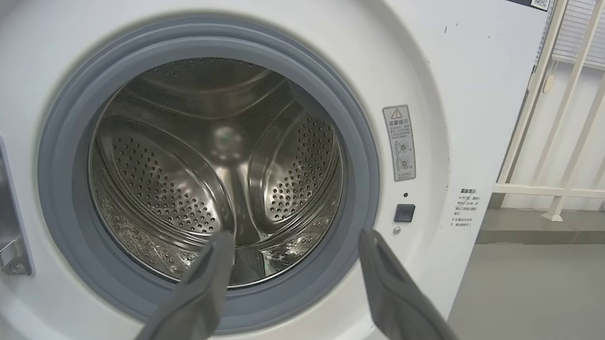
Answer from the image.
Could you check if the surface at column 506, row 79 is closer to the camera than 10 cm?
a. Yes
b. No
b.
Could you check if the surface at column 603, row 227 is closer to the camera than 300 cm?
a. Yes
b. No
a.
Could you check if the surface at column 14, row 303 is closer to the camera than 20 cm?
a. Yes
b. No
b.
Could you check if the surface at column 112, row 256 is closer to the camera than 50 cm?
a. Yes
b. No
a.
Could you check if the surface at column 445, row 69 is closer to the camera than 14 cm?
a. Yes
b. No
b.
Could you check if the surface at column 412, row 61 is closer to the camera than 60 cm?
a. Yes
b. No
a.
